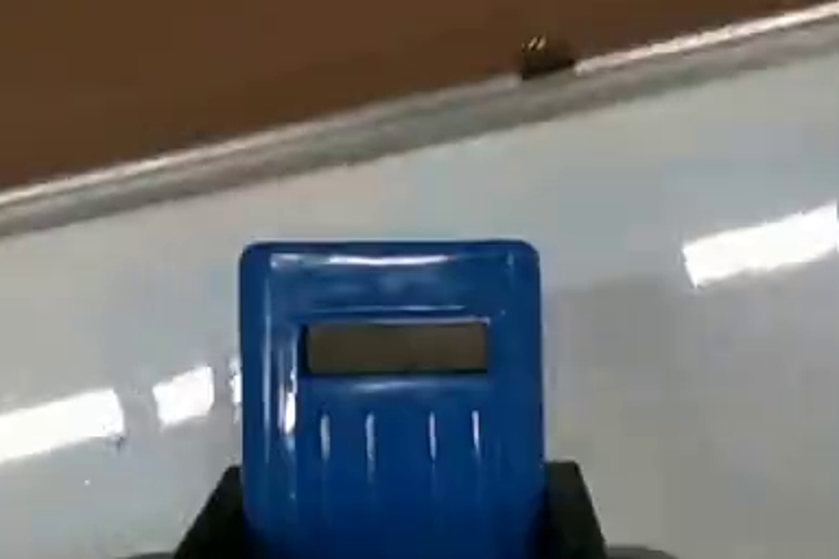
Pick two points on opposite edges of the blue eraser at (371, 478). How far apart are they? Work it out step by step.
True size: about 4.6 cm
Opposite edges: (241, 478), (545, 478)
Apparent size = 545 - 241 = 304 px
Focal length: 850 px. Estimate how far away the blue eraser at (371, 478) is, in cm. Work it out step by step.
Depth = focal length * true size / apparent size = 850 * 4.6 / 304 = 12.9 cm
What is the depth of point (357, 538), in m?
0.126
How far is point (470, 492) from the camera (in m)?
0.128
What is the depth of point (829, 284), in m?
0.230
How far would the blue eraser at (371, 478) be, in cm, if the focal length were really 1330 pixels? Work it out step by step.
Depth = focal length * true size / apparent size = 1330 * 4.6 / 304 = 20.1 cm
